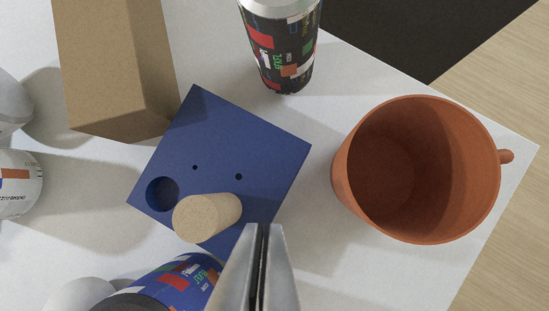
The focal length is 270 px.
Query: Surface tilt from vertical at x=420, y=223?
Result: 2 degrees.
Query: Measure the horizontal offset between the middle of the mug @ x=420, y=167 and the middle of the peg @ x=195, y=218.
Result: 13.3 cm.
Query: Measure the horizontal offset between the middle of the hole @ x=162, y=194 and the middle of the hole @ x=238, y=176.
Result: 6.6 cm.
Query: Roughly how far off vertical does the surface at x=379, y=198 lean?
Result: 90 degrees.
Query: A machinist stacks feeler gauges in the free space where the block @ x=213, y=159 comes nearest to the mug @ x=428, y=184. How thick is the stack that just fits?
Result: 2.1 cm.
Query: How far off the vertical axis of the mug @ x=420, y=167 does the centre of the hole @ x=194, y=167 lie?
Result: 15.6 cm.
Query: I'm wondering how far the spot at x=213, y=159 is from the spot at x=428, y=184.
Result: 18.2 cm.
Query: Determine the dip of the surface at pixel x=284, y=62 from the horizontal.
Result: 90 degrees.
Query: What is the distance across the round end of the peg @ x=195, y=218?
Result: 2.7 cm.
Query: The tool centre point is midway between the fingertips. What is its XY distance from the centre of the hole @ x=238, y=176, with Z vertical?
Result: 4.2 cm.
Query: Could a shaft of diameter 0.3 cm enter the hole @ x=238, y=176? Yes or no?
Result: Yes.
